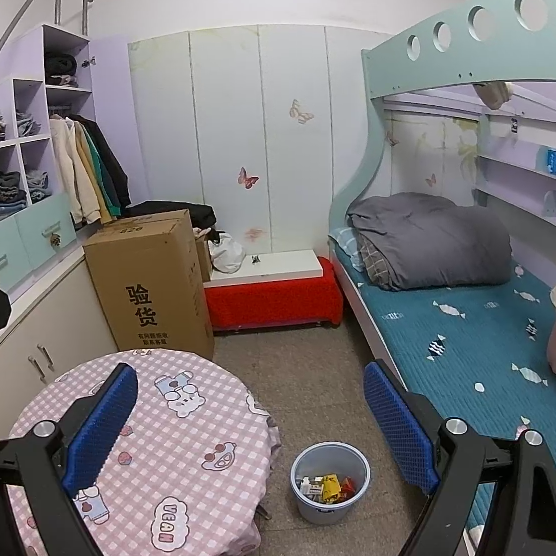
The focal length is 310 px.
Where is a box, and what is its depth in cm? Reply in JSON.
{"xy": [203, 250], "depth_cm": 164.9}
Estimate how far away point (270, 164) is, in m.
1.718
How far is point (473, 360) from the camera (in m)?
0.861
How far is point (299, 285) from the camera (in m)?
1.669
